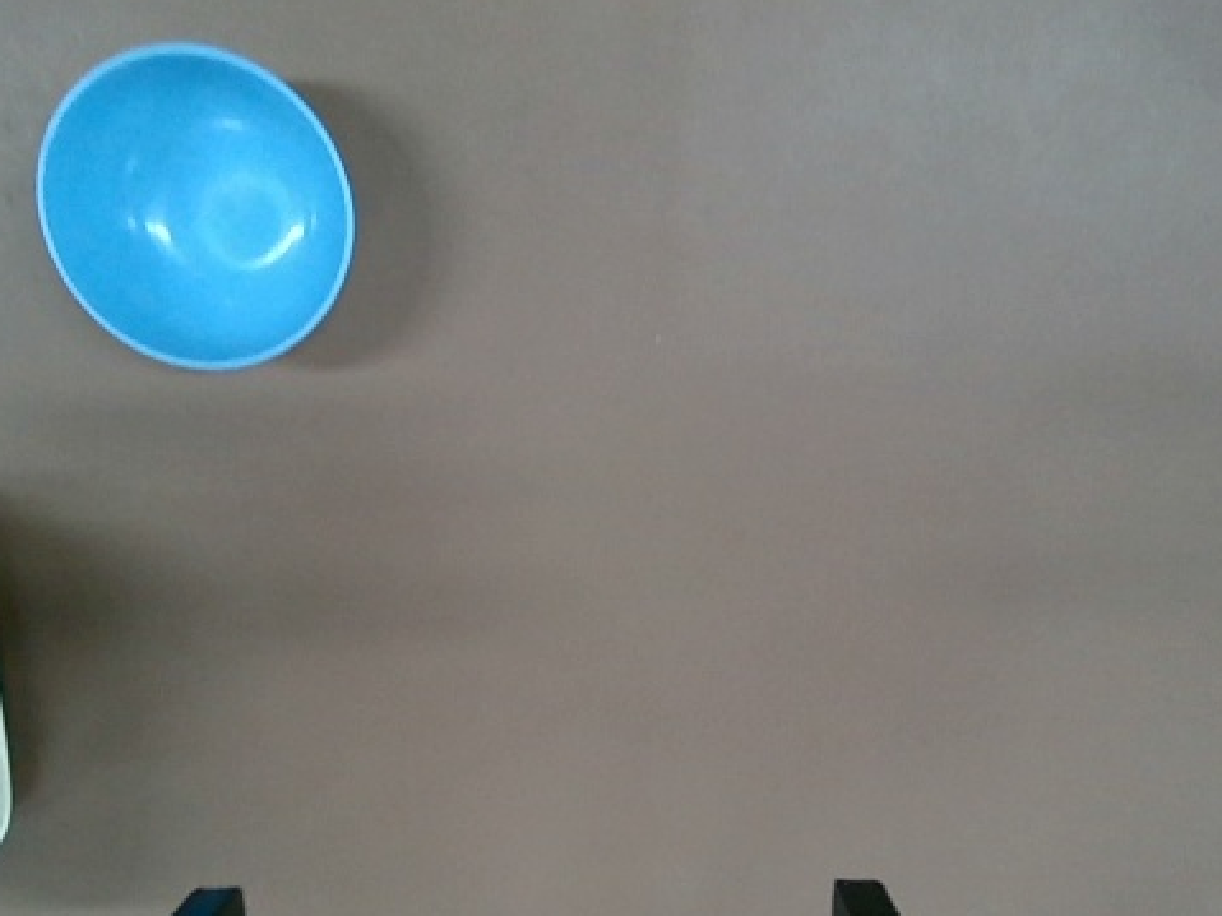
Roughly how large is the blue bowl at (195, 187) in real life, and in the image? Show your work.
Real span ≈ 13.6 cm
Opposite edges: (196, 44), (196, 368)
Span in pixels = 368 − 44 = 324 px
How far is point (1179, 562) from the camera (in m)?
0.555
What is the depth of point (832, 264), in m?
0.499
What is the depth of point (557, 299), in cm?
49.9
